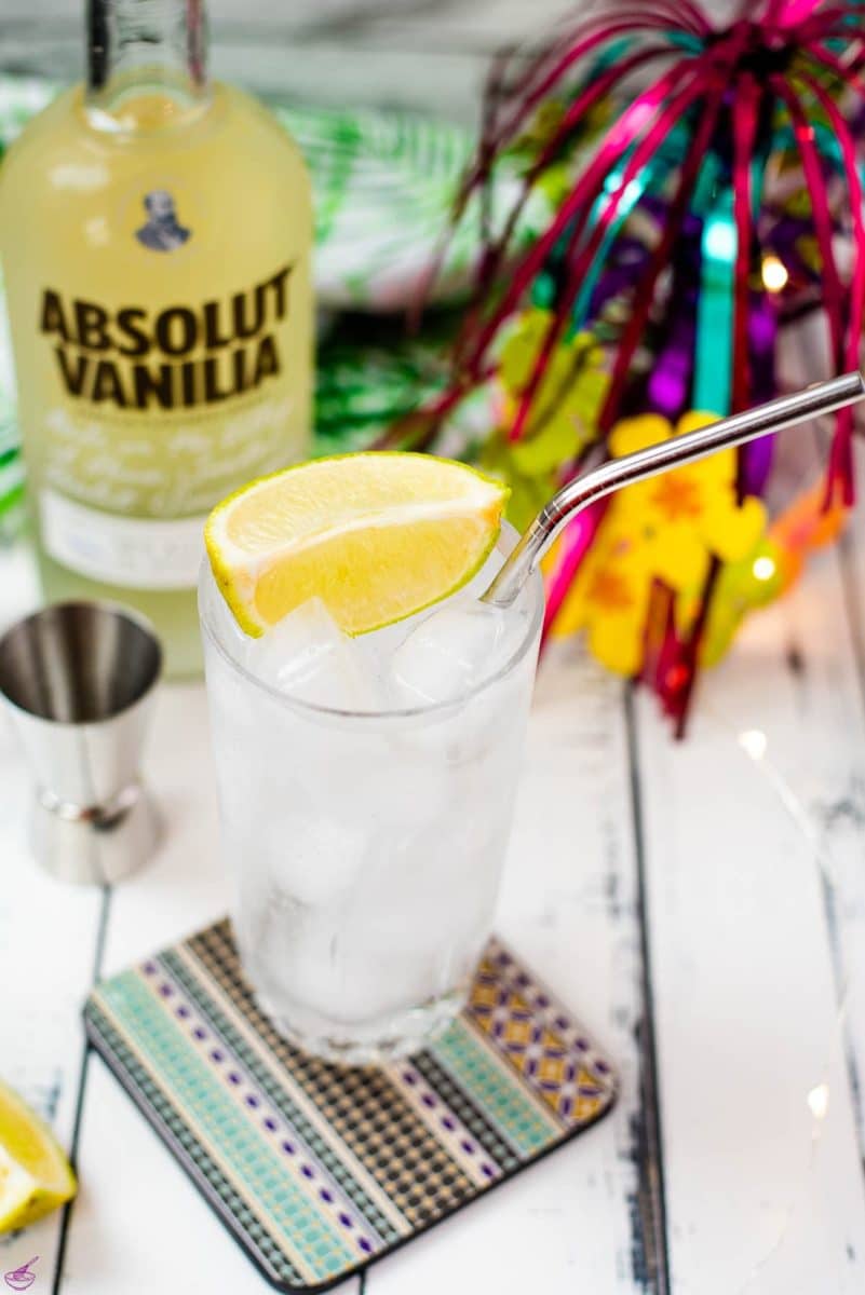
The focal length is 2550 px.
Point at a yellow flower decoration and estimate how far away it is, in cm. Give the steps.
Location: (657, 542)
Opposite edges: (592, 650), (714, 417)
Size in the image = √((714 - 592)² + (650 - 417)²) = 263 px
Physical size ≈ 7.0 cm
Distance from the camera = focal length × physical size / size in the image = 2550 × 7.0 / 263 = 67.9 cm
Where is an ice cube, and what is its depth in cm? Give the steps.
Location: (313, 660)
Opposite edges: (267, 632), (377, 699)
Size in the image = √((377 - 267)² + (699 - 632)²) = 129 px
Physical size ≈ 2.6 cm
Distance from the camera = focal length × physical size / size in the image = 2550 × 2.6 / 129 = 51.4 cm
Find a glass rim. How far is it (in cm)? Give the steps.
Location: (390, 712)
Opposite edges: (229, 666), (525, 655)
Size in the image = √((525 - 229)² + (666 - 655)²) = 296 px
Physical size ≈ 6.0 cm
Distance from the camera = focal length × physical size / size in the image = 2550 × 6.0 / 296 = 51.7 cm
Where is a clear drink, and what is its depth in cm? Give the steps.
Location: (366, 805)
Opposite edges: (339, 1058), (502, 533)
Size in the image = √((502 - 339)² + (1058 - 533)²) = 550 px
Physical size ≈ 11.7 cm
Distance from the camera = focal length × physical size / size in the image = 2550 × 11.7 / 550 = 54.2 cm
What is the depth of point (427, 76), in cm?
88.5
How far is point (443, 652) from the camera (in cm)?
52.7
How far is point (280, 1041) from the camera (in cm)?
59.6
